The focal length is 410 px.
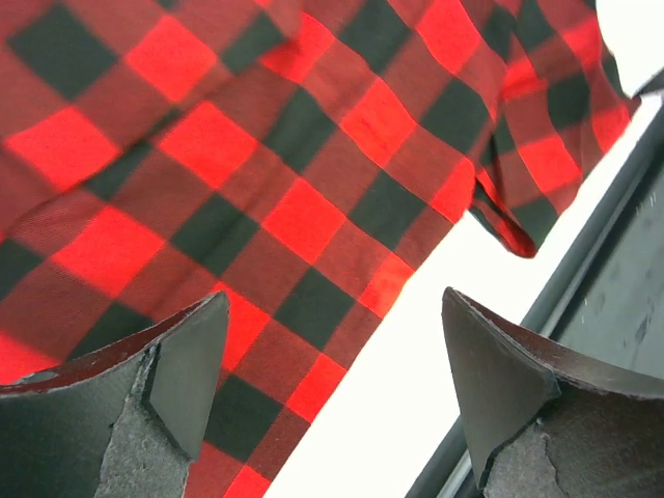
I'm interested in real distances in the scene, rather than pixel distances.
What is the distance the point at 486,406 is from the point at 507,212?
21.8cm

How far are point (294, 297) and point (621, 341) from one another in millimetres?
283

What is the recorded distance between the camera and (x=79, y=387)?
0.218ft

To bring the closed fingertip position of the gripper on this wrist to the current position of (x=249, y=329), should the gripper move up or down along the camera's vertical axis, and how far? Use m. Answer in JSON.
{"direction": "down", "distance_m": 0.028}

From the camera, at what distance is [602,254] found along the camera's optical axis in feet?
1.11

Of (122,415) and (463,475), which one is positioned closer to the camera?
(122,415)

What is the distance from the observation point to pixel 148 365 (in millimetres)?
87

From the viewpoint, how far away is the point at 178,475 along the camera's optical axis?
10.4 centimetres

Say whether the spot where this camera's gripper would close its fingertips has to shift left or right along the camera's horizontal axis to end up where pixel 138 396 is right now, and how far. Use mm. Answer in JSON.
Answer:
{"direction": "left", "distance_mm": 39}

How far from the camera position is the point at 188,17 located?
0.23m

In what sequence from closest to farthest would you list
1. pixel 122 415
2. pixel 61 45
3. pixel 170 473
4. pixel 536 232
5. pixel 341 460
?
pixel 122 415 → pixel 170 473 → pixel 61 45 → pixel 341 460 → pixel 536 232

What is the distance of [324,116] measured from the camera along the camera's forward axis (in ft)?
0.84

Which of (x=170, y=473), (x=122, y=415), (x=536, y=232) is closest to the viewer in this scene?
(x=122, y=415)

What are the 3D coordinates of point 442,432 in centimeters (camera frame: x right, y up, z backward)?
(7.4, -12.8, -28.5)

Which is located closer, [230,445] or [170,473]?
[170,473]

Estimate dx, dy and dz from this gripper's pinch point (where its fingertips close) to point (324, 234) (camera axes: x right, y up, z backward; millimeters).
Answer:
(-7, 28, -107)

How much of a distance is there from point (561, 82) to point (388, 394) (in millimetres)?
266

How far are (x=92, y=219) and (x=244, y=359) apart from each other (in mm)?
113

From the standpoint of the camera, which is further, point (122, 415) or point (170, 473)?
point (170, 473)

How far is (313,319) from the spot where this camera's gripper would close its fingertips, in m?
0.11

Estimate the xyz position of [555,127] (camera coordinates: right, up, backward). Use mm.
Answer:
(165, 94, -306)

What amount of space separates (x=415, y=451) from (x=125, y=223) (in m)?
0.23

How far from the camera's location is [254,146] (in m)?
0.24

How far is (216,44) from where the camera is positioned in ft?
0.75

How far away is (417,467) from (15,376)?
24.5 centimetres

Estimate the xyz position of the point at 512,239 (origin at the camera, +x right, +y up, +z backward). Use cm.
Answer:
(13.1, 0.9, -30.4)

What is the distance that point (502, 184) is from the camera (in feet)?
0.97
